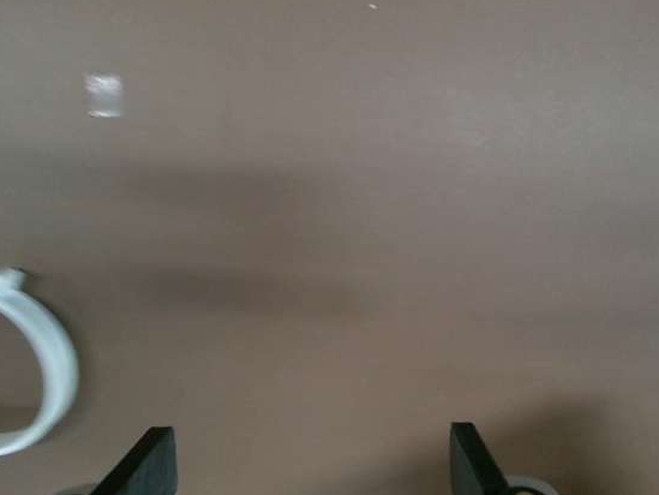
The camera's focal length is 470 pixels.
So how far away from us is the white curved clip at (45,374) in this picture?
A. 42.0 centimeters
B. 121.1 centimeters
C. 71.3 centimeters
A

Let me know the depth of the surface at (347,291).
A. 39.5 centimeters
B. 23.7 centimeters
A

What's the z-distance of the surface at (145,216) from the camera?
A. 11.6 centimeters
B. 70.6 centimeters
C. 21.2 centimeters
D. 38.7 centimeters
D

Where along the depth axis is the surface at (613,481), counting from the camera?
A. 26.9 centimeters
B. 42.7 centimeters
B

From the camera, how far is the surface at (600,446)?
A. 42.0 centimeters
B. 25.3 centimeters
A

